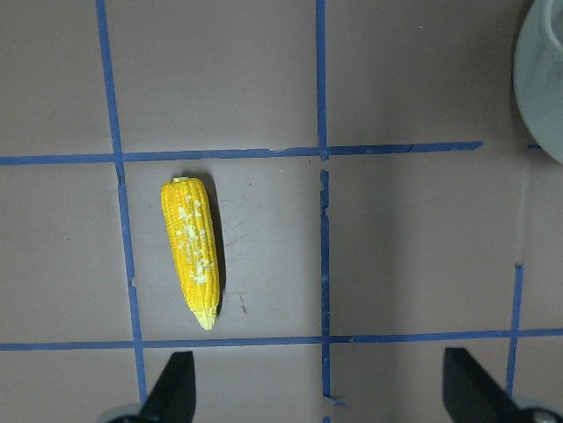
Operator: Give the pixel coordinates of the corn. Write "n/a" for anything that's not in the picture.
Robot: x=193, y=250
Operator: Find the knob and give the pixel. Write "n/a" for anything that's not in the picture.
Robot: n/a
